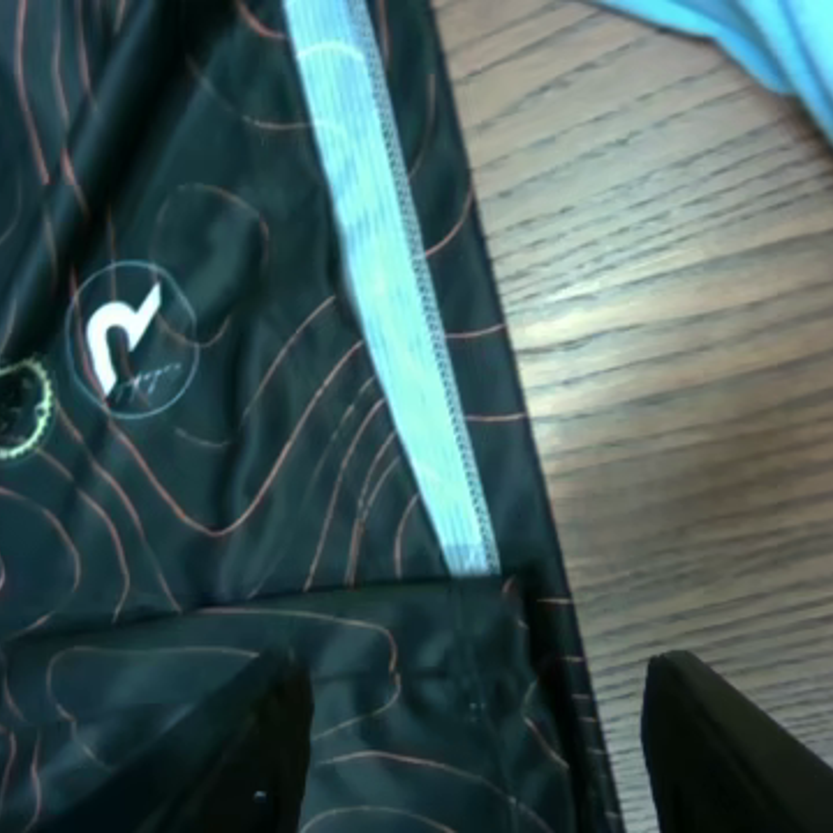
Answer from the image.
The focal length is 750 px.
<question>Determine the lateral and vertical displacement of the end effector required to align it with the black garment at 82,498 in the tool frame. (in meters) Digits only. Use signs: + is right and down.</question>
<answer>[-0.119, 0.045]</answer>
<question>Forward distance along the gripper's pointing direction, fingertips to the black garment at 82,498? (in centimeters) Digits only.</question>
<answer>12.1</answer>
